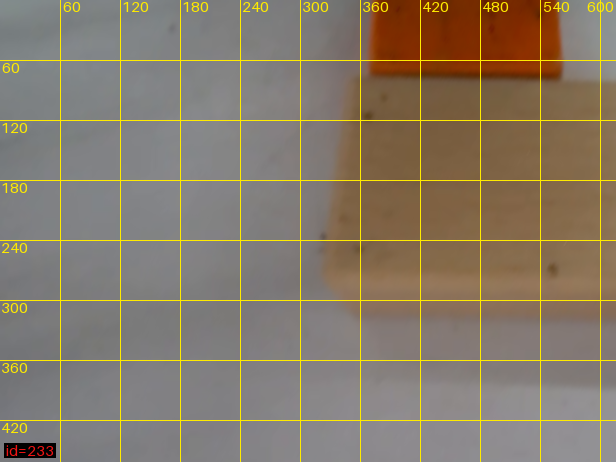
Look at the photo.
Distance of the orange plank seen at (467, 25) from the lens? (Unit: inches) Around 2.7 in.
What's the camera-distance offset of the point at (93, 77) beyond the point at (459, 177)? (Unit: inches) About 1.7 in.
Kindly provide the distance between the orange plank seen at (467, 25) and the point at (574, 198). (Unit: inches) Roughly 1.1 in.
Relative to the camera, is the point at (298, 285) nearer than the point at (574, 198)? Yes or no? no
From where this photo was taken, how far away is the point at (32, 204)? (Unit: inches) 3.8 in.
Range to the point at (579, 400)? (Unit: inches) Around 2.3 in.
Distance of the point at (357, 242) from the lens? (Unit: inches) Maybe 2.5 in.
